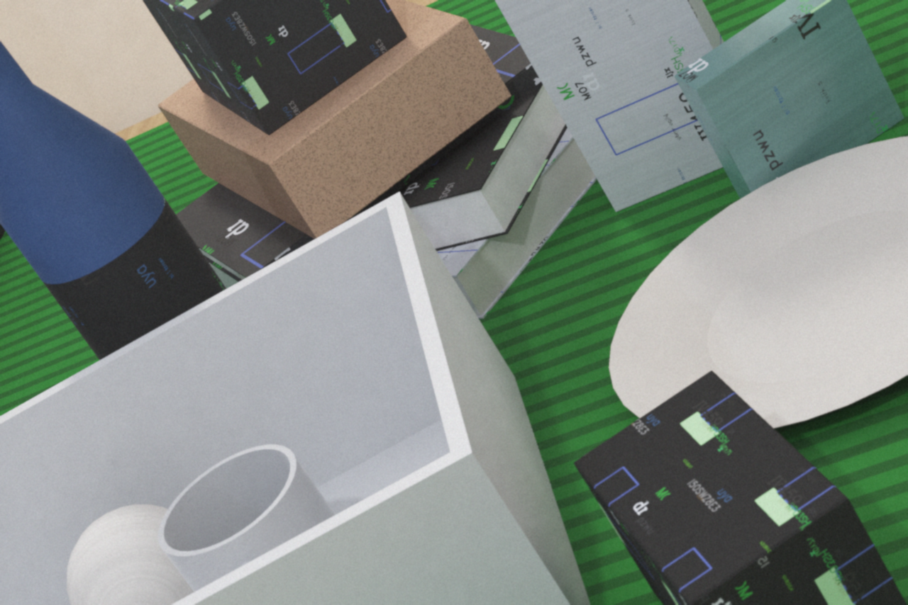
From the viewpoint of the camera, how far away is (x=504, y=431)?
97.9 cm

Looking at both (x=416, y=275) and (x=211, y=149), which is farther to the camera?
(x=211, y=149)

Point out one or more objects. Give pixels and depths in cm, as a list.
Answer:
- box (789, 92): 112.4 cm

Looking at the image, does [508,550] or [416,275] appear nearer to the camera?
[508,550]

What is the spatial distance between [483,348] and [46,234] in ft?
0.744

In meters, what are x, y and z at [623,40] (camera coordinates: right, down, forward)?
(0.089, -0.137, 1.171)

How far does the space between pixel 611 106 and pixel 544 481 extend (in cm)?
25.5

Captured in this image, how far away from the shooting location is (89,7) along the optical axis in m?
3.670

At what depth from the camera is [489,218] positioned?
120.0cm

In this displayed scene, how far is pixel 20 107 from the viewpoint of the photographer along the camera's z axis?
3.612ft

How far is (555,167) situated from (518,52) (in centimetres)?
7.5

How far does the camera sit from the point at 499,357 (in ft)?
3.665

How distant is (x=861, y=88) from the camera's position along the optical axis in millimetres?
1135

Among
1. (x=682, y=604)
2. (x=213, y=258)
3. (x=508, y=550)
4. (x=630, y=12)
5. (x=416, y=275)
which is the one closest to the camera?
(x=682, y=604)

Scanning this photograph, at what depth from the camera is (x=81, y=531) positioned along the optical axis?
3.723ft

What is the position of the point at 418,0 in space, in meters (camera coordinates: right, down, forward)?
(-0.056, -0.483, 3.567)

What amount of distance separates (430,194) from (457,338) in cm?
22.7

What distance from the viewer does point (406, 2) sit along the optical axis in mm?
1276
